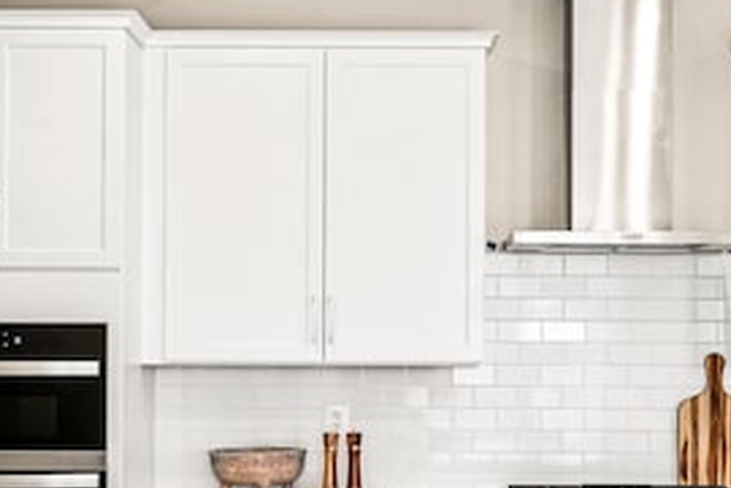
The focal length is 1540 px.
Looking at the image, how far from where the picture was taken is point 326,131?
5.01 meters

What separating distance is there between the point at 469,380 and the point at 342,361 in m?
0.54

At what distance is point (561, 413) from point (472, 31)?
1.34 meters

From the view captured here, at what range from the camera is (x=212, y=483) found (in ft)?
17.3

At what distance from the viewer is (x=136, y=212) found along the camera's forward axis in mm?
4892

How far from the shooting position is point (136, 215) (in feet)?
16.0

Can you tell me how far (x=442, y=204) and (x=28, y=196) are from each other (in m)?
1.30

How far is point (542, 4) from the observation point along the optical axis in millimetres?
5436

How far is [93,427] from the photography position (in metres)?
4.66

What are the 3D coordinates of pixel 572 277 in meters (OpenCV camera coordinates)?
(0.72, 0.12, 5.34)

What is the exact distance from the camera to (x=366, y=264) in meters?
4.98

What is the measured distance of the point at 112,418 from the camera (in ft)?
15.3

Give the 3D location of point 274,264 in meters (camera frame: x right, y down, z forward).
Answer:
(-0.29, 0.07, 4.97)

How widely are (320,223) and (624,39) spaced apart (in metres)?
1.18

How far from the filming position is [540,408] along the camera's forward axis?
5292 millimetres

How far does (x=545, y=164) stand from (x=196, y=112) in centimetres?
124

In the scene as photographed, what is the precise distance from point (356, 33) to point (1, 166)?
3.93 feet

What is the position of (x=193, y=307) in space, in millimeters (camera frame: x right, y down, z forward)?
(-553, 206, 4965)
